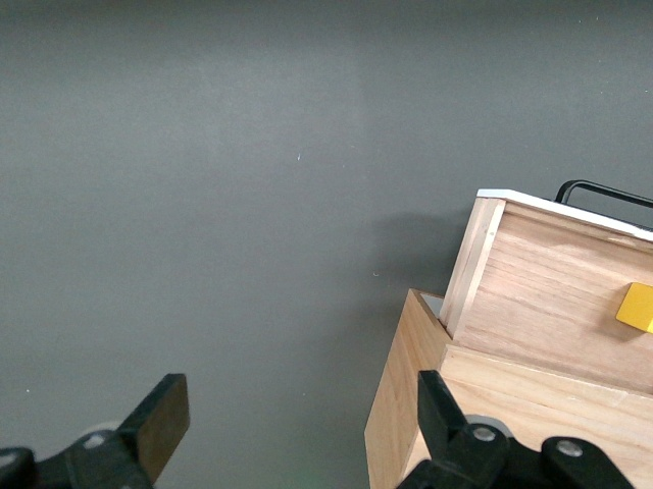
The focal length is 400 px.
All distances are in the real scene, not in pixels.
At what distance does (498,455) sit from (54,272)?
2.254 feet

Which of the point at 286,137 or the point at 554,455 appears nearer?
the point at 554,455

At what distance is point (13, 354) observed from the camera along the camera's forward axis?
0.632 metres

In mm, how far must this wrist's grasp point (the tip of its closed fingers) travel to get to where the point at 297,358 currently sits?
477

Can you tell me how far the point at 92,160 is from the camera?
1.855ft

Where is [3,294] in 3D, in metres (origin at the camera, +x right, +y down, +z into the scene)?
(-0.508, 0.072, 0.611)

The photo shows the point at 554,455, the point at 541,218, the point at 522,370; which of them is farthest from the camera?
the point at 541,218

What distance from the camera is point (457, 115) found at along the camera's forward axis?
21.47 inches

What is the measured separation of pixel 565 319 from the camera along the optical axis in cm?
47.3

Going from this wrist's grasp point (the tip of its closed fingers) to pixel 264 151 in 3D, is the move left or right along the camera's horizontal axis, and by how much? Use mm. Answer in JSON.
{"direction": "left", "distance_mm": 81}

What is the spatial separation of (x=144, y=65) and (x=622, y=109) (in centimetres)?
66.1

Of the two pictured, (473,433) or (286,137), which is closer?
(473,433)

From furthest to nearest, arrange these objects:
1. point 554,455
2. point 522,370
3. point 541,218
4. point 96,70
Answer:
1. point 96,70
2. point 541,218
3. point 522,370
4. point 554,455

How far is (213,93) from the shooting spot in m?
0.543

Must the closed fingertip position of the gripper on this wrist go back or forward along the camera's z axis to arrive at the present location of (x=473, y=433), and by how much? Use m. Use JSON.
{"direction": "back", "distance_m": 0.058}

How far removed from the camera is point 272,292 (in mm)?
604

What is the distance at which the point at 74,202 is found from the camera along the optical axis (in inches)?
22.79

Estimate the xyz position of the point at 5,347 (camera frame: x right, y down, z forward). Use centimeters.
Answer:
(-52.1, 15.9, 63.0)

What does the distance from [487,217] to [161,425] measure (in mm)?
373

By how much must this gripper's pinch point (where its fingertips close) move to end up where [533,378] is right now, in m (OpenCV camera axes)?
(0.215, 0.068, 0.230)

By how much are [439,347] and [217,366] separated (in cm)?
37.5

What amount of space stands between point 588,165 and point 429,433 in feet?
1.861

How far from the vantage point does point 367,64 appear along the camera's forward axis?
0.533 meters

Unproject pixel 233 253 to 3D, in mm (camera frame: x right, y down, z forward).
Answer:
(-144, 6, 591)

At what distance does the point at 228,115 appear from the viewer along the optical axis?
550mm

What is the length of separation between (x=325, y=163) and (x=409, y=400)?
1.086 ft

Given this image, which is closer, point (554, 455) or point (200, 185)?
point (554, 455)
